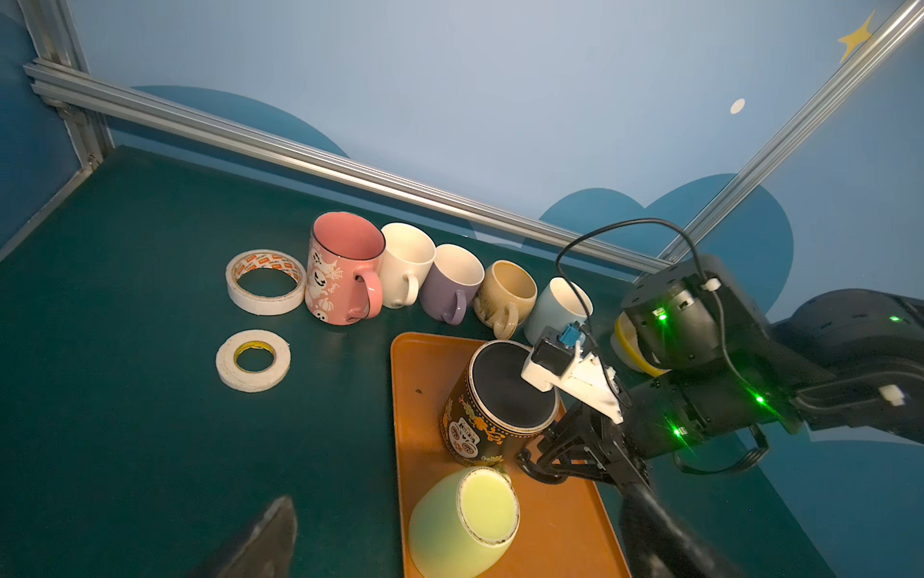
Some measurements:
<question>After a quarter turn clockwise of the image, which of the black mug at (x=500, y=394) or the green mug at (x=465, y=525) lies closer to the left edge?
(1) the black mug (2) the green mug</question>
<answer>(2)</answer>
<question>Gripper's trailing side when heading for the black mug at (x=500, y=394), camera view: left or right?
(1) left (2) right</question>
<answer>(1)</answer>
